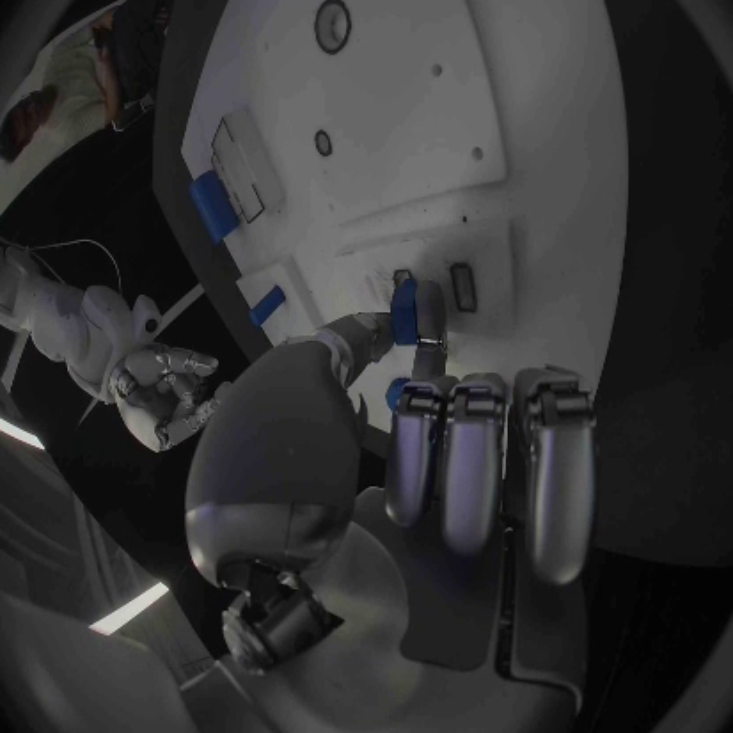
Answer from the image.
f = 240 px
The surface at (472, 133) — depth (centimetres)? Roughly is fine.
7 centimetres
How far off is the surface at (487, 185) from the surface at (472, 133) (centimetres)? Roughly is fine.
2 centimetres
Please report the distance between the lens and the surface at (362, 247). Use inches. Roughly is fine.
6 inches
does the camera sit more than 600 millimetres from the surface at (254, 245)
no
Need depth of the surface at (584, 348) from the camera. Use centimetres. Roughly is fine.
10 centimetres
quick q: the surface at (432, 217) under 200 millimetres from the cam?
yes
